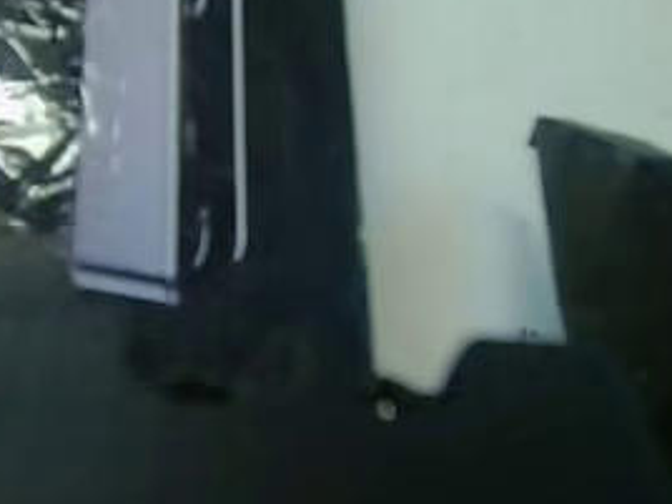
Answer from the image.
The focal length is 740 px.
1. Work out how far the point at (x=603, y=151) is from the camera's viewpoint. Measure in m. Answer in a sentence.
It's roughly 0.108 metres from the lens.
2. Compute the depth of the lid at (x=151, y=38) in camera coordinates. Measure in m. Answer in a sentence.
That's 0.096 metres.
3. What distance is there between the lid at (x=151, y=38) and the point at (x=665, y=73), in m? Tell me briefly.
About 0.113 metres apart.
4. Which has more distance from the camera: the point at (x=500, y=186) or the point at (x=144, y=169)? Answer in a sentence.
The farther one is the point at (x=500, y=186).
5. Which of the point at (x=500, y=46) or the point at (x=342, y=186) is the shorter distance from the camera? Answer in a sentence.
The point at (x=342, y=186) is nearer.
